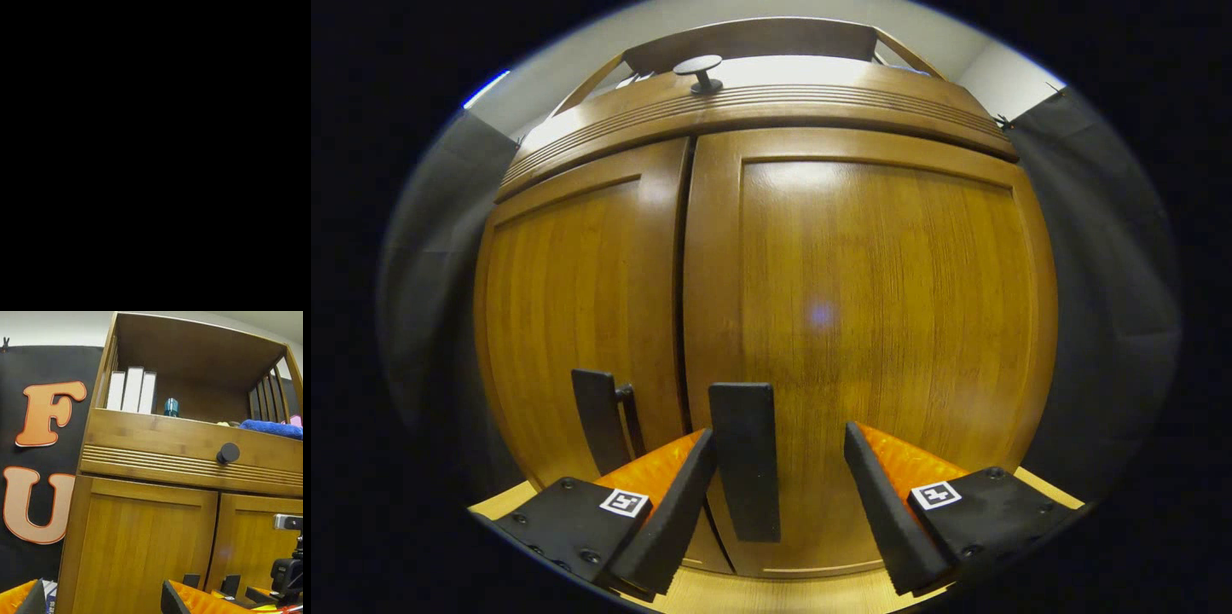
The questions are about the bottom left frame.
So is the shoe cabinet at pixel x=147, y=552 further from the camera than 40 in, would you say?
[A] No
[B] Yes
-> A
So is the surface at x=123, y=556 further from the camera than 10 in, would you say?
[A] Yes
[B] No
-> A
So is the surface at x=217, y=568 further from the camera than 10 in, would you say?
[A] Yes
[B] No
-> A
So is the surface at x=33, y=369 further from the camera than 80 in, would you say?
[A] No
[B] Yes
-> A
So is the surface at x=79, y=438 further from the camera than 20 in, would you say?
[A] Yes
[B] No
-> A
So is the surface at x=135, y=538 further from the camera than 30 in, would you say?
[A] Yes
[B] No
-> B
